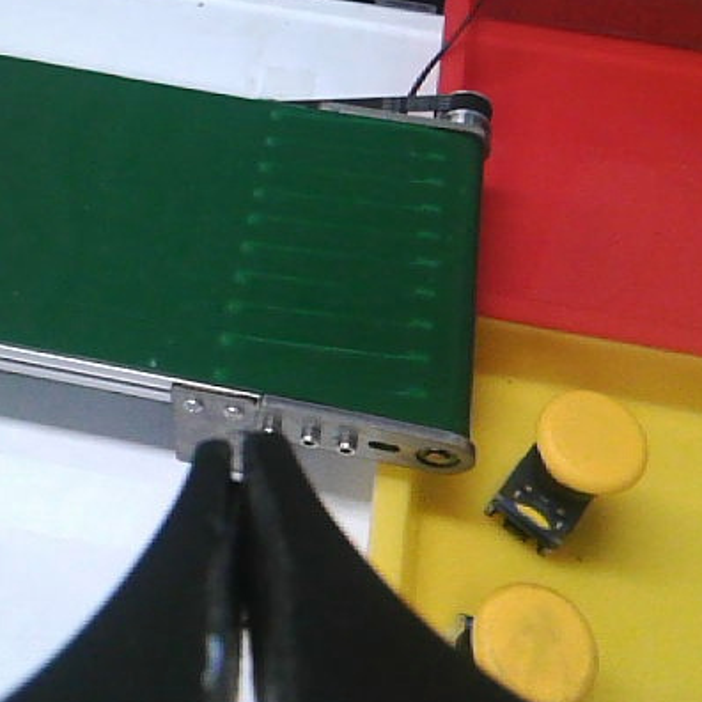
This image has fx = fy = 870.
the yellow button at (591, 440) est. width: 3.7 centimeters
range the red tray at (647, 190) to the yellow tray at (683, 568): 20.3 centimeters
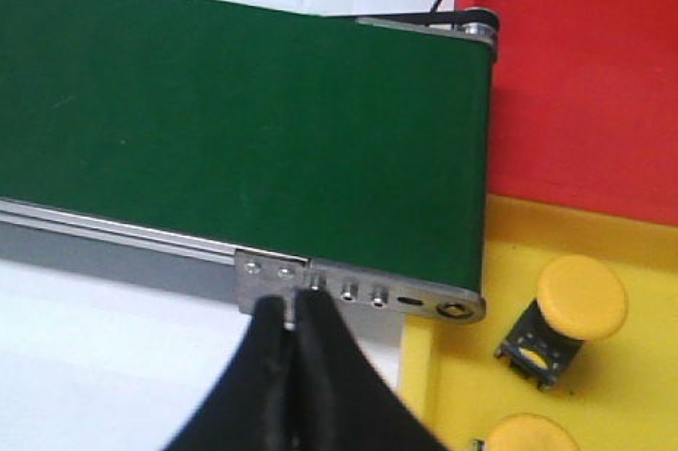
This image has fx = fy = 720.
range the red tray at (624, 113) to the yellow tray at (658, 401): 18.2 centimeters
